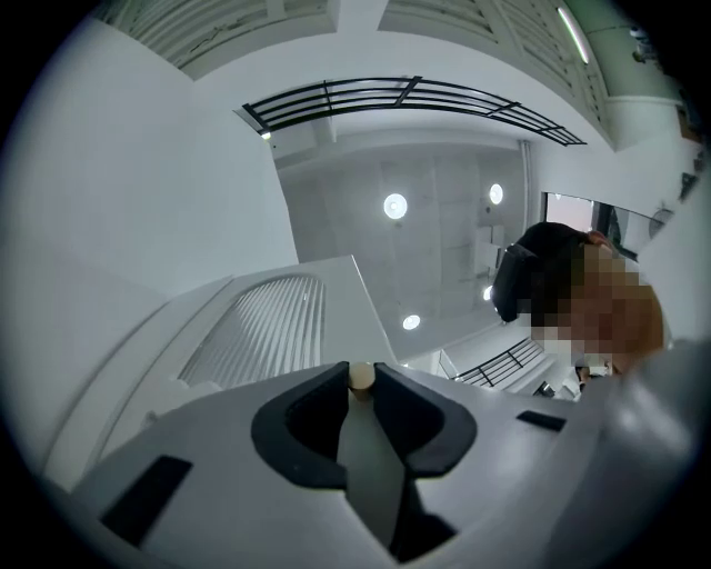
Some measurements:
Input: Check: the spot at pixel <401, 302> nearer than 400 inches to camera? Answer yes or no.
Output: yes
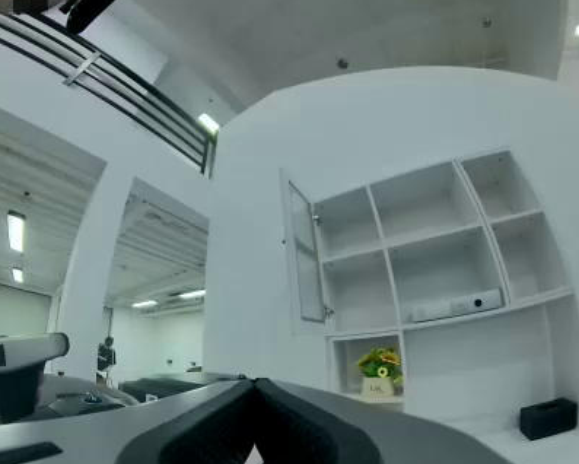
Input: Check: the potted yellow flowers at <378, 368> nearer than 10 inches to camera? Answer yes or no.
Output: no
